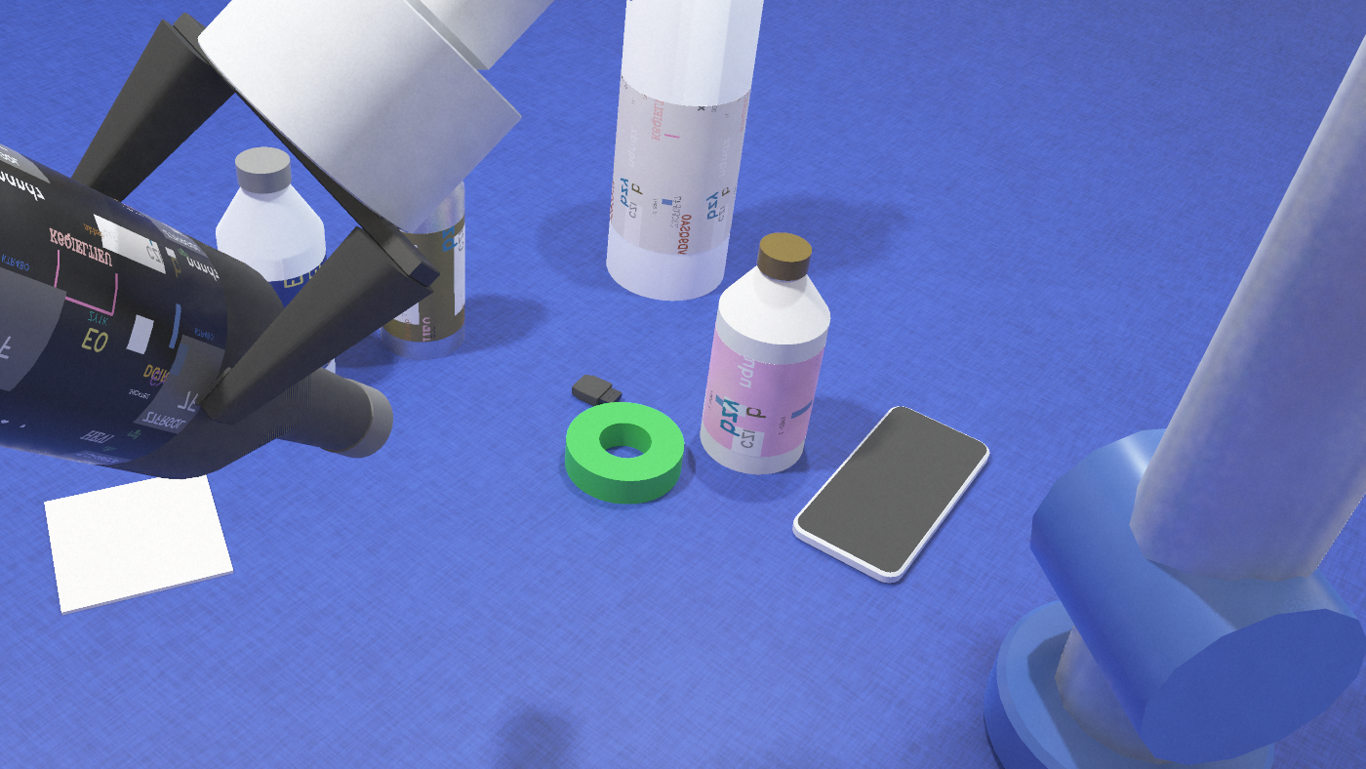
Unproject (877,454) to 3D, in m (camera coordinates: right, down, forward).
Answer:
(0.122, 0.044, 0.842)

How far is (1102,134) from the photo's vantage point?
123.6cm

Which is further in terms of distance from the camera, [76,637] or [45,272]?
[76,637]

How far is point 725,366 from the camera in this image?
791 millimetres

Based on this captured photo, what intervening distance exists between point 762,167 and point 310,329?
784mm

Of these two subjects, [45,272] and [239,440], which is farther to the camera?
[239,440]

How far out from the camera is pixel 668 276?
3.114 feet

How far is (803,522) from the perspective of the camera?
2.586ft

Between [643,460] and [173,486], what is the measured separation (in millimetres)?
271

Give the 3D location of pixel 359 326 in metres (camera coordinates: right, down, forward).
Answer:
(-0.093, -0.017, 0.386)

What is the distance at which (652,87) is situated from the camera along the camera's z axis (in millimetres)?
864

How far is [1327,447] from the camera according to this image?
520mm

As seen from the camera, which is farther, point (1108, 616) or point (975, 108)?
point (975, 108)

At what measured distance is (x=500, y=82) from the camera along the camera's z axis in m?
1.20

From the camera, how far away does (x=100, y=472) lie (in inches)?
30.45

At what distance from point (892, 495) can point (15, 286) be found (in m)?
0.58

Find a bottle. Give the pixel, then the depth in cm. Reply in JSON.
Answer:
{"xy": [141, 340], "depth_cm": 36.1}

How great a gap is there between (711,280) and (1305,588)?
0.50 metres
